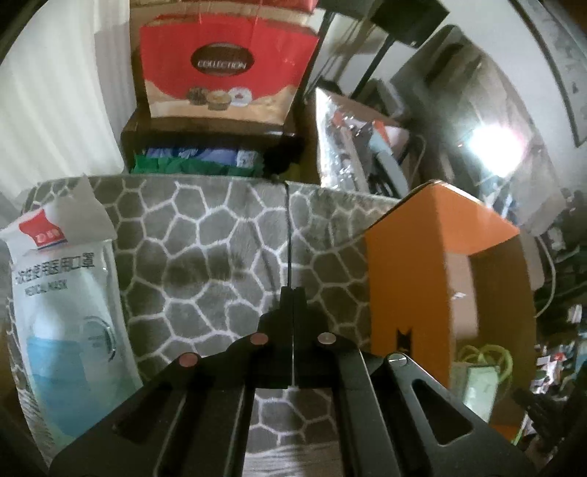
Operator: Determine whether the dark wooden stand located at (205, 134) is located at a distance greater than 30 inches from the camera.
Robot: No
Operator: Of the grey mat located at (205, 264) and the red paper gift bag located at (225, 69), which is a longer way from the camera?
Robot: The red paper gift bag
Operator: From the viewpoint of this shot, is the spot at pixel (274, 241) under 10 inches away?
Robot: Yes
Operator: Which would the camera see as farther away: the spot at pixel (159, 282) or the spot at pixel (363, 282)?
Robot: The spot at pixel (363, 282)
